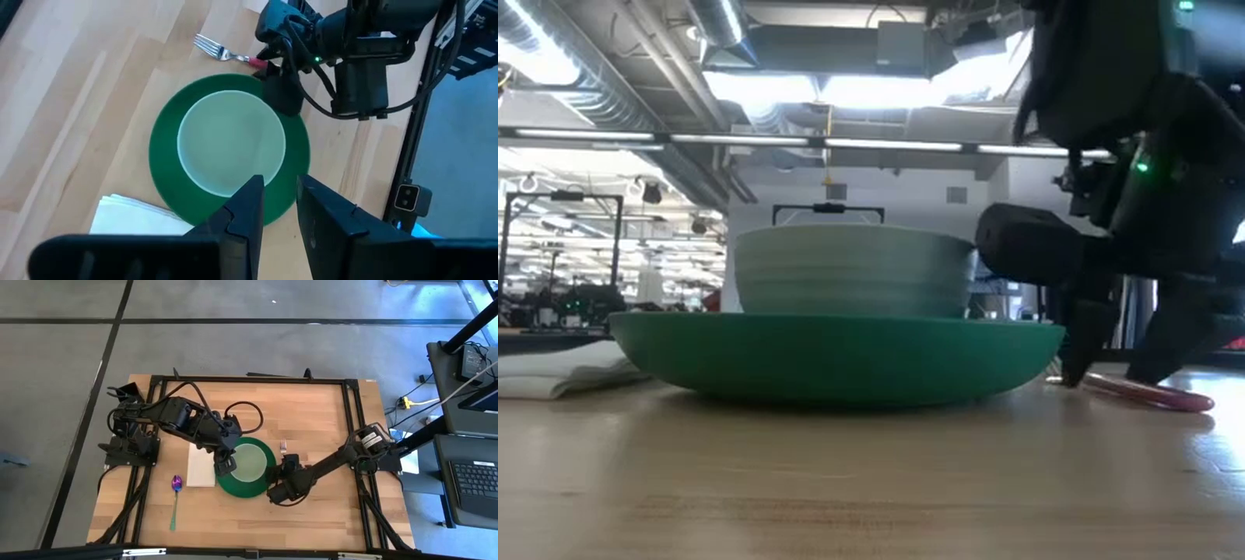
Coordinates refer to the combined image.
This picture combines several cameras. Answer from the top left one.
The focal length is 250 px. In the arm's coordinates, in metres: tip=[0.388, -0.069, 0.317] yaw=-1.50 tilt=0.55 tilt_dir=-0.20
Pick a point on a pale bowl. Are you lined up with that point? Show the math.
Pale bowl: pixel (232, 141)
Where the gripper would land: (228, 187)
Gap right in the picture ≈ 0.005 m
Gap up in the picture ≈ 0.075 m
Picture right, in the arm's axes = (cos(yaw), sin(yaw)) = (cos(-1.50), sin(-1.50)) = (0.071, -0.997)
Picture up, in the arm's axes = (-sin(yaw), cos(yaw)) = (0.997, 0.071)
Move = gap right · picture right + gap up · picture up = 0.005 · (0.071, -0.997) + 0.075 · (0.997, 0.071) = (0.075, 0.000) m
New position = tip + move = (0.388, -0.069) + (0.075, 0.000) = (0.463, -0.069) m
Length of the move = √(0.075² + 0.000²) = 0.075 m
Lined up (within 0.02 m)? 0.075 ≥ 0.02, so no
